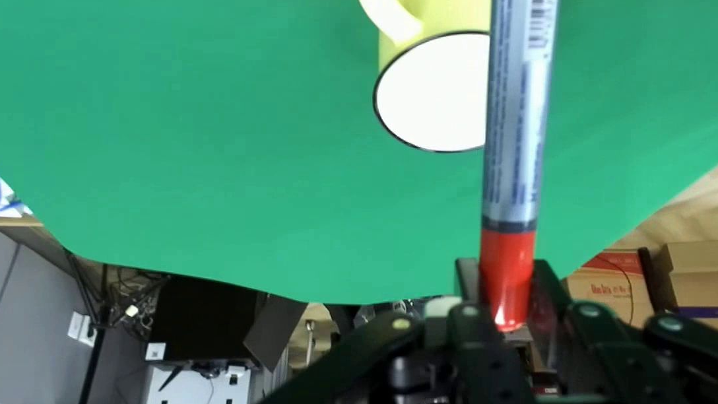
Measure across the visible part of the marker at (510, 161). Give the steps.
Real size ≈ 1.6 cm
Opposite edges: (484, 160), (542, 164)
Apparent size = sqrt((542 - 484)^2 + (164 - 160)^2) = 58 px
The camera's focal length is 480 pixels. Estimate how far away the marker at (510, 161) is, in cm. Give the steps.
Distance = focal length * real size / apparent size = 480 * 1.6 / 58 = 13.2 cm
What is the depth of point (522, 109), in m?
0.129
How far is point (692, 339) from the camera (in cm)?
11.4
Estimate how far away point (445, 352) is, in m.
0.120
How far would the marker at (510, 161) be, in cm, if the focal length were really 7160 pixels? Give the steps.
Distance = focal length * real size / apparent size = 7160 * 1.6 / 58 = 197.5 cm
